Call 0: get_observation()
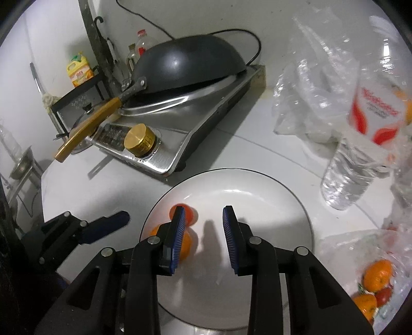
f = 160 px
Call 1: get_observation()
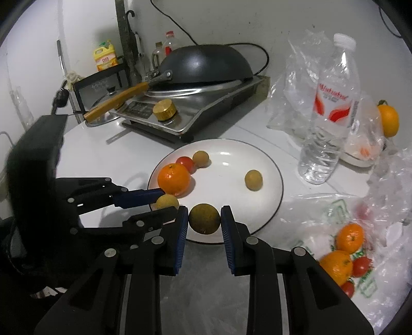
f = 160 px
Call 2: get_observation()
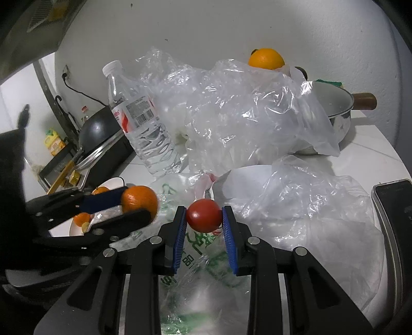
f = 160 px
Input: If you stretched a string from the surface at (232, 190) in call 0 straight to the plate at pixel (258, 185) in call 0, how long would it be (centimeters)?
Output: 3.2
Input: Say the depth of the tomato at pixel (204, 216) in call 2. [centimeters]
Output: 11.1
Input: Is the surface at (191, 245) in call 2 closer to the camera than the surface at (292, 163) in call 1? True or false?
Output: True.
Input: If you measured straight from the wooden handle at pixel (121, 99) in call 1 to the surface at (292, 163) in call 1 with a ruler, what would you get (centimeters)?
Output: 39.7
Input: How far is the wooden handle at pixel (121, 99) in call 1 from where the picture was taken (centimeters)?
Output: 32.1
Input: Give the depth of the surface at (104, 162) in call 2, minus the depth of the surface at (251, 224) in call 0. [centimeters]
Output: 21.4
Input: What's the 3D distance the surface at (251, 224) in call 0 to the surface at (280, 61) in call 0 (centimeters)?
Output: 45.2
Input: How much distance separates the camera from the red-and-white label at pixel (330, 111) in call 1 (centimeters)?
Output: 13.9
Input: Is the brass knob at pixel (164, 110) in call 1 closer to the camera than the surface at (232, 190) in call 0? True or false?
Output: False.
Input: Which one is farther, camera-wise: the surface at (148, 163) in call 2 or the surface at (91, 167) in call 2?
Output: surface at (91, 167) in call 2
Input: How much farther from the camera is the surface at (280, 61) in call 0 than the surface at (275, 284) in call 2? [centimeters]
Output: 29.9
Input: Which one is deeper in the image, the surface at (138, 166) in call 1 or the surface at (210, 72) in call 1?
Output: surface at (210, 72) in call 1
